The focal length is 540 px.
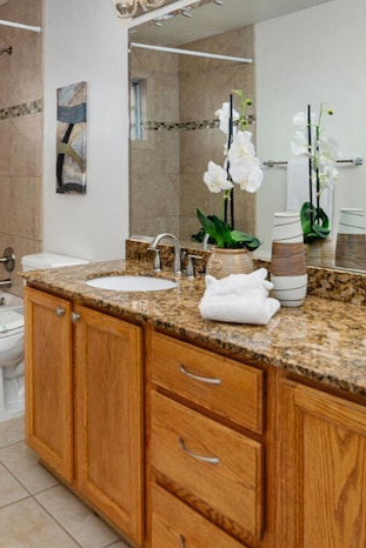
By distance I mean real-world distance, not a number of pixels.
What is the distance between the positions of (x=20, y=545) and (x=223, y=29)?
197 centimetres

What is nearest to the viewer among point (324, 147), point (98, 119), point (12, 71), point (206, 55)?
point (324, 147)

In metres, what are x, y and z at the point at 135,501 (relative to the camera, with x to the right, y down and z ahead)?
(-0.15, 0.66, 1.75)

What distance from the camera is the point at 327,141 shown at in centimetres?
174

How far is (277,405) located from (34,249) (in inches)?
95.5

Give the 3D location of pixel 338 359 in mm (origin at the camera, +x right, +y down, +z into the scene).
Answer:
(326, 169, 1205)

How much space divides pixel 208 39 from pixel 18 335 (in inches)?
68.1

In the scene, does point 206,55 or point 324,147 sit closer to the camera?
point 324,147

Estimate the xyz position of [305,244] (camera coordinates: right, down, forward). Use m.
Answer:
(0.41, -0.11, 1.83)

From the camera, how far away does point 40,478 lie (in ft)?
7.66

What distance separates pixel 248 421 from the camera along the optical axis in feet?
4.36

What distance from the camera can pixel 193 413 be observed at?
1.49m

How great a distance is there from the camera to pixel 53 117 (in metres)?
3.03

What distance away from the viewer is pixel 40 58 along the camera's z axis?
10.1 ft

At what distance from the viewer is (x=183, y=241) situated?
235 cm

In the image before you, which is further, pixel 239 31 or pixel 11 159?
pixel 11 159

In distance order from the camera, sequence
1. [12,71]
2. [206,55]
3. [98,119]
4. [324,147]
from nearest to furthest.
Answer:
[324,147] → [206,55] → [98,119] → [12,71]

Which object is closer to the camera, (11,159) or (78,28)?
(78,28)

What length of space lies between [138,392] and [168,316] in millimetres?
267

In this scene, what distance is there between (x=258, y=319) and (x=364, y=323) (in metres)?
0.29

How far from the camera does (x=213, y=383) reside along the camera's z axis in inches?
55.3

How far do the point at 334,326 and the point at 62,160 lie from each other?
79.4 inches

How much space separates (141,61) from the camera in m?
2.36
